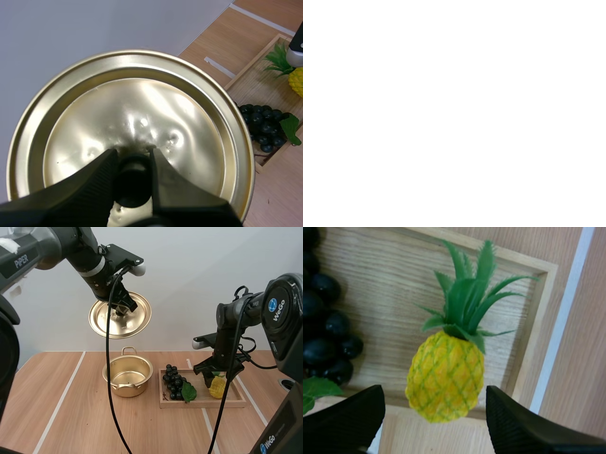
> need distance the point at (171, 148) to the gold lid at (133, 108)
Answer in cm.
roughly 4.4cm
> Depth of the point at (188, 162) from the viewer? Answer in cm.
Close to 14.4cm.
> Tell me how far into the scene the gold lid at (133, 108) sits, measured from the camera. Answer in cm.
I'd estimate 14.7cm.
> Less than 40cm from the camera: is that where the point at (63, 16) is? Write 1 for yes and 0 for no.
1
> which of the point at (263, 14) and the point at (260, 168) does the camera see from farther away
The more distant is the point at (263, 14).
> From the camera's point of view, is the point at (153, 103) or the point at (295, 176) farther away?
The more distant is the point at (295, 176).
